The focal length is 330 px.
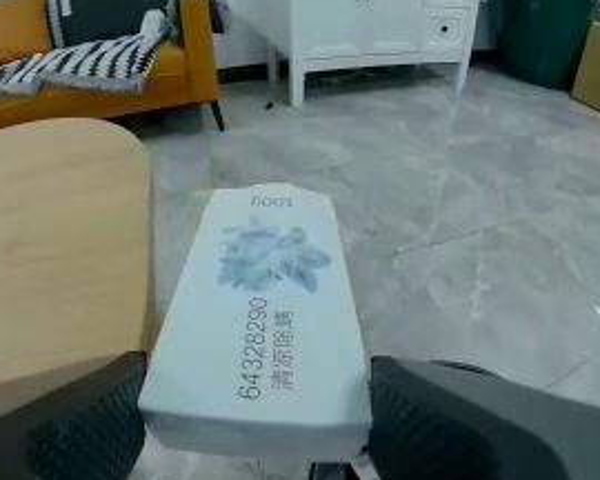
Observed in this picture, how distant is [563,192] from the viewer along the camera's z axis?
995 millimetres

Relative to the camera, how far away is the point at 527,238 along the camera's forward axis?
2.765 feet

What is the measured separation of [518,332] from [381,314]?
0.294m

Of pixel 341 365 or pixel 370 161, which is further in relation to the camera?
pixel 370 161

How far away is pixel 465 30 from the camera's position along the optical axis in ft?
4.720

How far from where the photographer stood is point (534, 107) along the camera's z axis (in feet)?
4.989

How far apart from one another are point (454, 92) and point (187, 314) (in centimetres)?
193.4

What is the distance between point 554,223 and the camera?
88.5 centimetres

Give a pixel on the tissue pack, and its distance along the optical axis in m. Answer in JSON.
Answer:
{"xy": [254, 307], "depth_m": 0.106}

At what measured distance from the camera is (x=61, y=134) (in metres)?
0.298

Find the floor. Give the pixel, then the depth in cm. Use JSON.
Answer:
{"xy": [534, 218], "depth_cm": 89.9}

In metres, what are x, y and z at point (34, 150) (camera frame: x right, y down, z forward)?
(-0.270, -0.087, 0.275)

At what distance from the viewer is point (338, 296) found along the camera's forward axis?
113 mm

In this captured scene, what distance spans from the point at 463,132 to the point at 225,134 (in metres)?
0.969

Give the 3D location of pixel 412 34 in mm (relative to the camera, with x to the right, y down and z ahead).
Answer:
(547, -942, 1387)

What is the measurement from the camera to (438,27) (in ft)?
4.585

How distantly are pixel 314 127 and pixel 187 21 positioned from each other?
0.624m

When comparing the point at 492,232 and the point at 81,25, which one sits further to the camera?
the point at 81,25

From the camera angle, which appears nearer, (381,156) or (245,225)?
(245,225)
